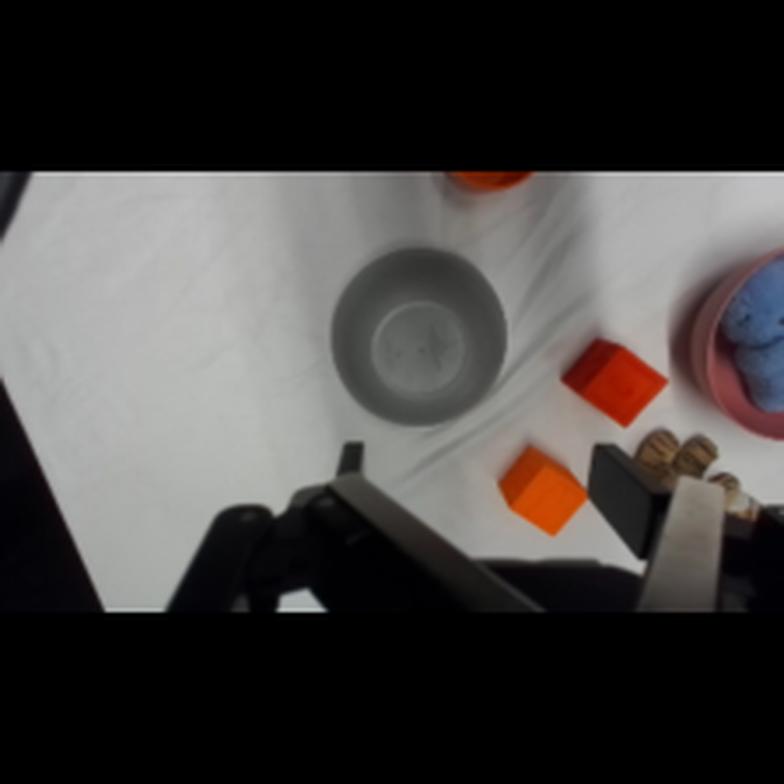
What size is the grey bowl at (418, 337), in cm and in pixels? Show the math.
Real size ≈ 16.4 cm
Edge pixels: (357, 399), (481, 276)
Size in pixels = sqrt((481 - 357)^2 + (399 - 276)^2) = 175 px
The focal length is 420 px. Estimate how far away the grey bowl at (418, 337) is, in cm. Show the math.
Distance = focal length * real size / size in pixels = 420 * 16.4 / 175 = 39.4 cm
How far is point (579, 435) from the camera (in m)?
0.45
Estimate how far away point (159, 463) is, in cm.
46.4
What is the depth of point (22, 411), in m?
0.45
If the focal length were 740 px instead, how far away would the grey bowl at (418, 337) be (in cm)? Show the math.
Distance = focal length * real size / size in pixels = 740 * 16.4 / 175 = 69.3 cm
